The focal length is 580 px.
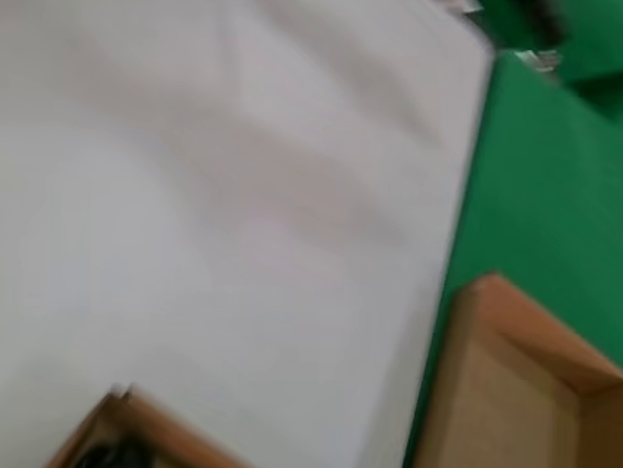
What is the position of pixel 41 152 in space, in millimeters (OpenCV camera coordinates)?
(-191, -58, 394)

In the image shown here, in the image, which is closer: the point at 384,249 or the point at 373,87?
the point at 384,249

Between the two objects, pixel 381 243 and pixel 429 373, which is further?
pixel 381 243

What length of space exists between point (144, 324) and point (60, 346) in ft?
0.188

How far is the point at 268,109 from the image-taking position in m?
0.556

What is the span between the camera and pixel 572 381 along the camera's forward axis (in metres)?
0.594

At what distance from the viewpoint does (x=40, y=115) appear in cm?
40.8

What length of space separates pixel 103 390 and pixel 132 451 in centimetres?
4.6

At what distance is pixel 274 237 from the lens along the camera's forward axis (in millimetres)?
479

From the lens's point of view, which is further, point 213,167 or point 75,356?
point 213,167

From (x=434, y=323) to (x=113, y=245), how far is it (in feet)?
0.979

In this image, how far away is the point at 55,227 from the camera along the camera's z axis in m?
0.371

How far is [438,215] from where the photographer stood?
62.4cm

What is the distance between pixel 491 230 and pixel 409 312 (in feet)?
0.633

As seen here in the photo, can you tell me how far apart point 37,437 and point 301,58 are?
1.534 ft

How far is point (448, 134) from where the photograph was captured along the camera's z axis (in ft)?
2.355

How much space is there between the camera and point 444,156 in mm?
688

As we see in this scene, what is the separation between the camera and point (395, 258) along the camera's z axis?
551 mm

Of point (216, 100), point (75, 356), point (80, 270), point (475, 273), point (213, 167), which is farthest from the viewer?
point (475, 273)

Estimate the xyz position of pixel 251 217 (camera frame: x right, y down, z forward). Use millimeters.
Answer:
(-50, -14, 476)

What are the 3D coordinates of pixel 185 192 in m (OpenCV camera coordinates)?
(-0.099, -0.033, 0.450)

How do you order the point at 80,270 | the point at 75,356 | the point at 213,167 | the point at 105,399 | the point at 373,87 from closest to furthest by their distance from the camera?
the point at 105,399 < the point at 75,356 < the point at 80,270 < the point at 213,167 < the point at 373,87

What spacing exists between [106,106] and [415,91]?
40.6 cm
